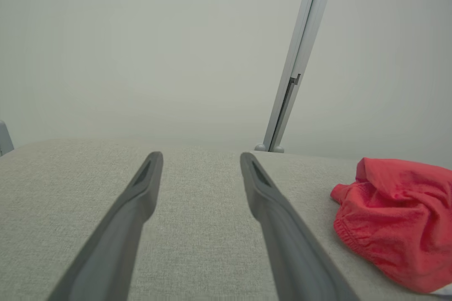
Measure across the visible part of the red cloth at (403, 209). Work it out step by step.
True span ≈ 13.5 cm
Endpoints: (403, 160), (403, 285)
Span in the image = 285 - 160 = 125 px
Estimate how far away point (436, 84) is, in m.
0.655
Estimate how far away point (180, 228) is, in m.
0.243
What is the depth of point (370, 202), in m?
0.233
